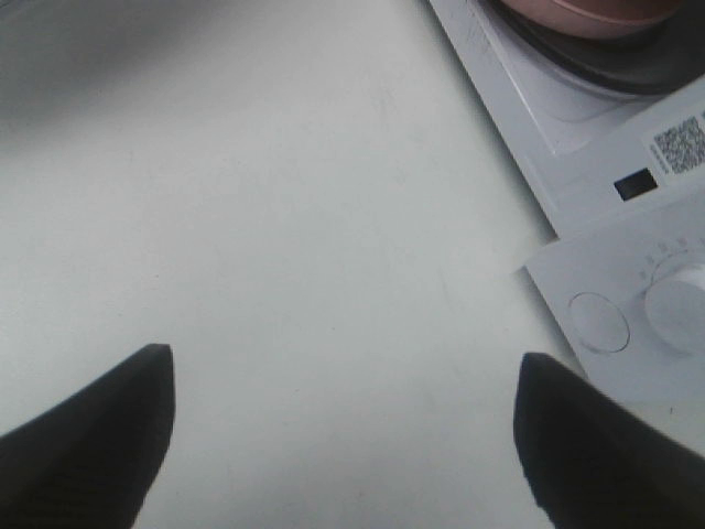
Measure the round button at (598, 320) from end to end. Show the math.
True span ≈ 3.4 cm
Opposite edges: (585, 294), (614, 352)
Span in pixels = √((614 - 585)² + (352 - 294)²) = 65 px
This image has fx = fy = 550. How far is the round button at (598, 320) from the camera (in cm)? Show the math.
Distance from the camera = focal length × true span / span in pixels = 550 × 3.4 / 65 = 28.8 cm
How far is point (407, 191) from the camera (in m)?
0.332
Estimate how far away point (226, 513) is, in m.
0.248
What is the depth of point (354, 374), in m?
0.287
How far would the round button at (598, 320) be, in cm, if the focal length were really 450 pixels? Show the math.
Distance from the camera = focal length × true span / span in pixels = 450 × 3.4 / 65 = 23.5 cm
